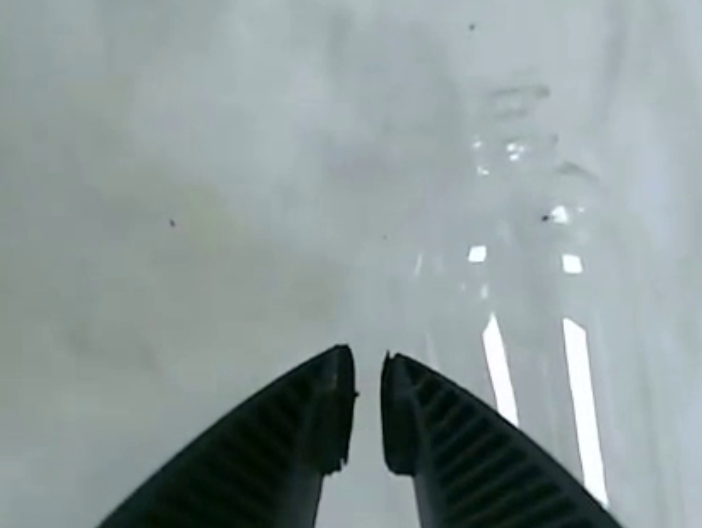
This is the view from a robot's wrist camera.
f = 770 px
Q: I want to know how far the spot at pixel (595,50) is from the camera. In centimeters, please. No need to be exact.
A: 15 cm
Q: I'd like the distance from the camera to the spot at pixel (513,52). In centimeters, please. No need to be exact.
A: 15 cm
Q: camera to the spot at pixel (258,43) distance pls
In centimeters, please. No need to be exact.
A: 15 cm
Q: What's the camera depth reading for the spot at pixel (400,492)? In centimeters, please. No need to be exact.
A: 16 cm
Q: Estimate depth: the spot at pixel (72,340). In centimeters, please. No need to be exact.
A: 15 cm
